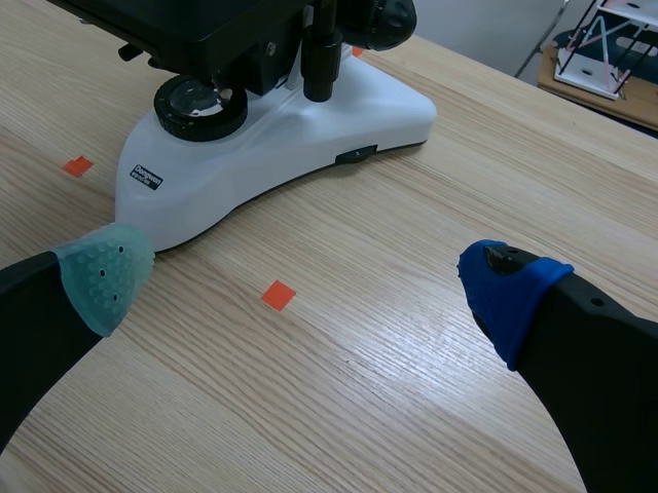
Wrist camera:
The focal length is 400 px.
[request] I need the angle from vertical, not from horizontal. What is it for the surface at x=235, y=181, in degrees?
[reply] 4 degrees
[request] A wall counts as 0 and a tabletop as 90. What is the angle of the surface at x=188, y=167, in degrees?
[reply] 65 degrees
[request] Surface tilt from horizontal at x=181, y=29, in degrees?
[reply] 4 degrees
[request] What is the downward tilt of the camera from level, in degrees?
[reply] 59 degrees
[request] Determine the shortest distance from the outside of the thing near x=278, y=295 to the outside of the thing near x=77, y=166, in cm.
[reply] 20 centimeters
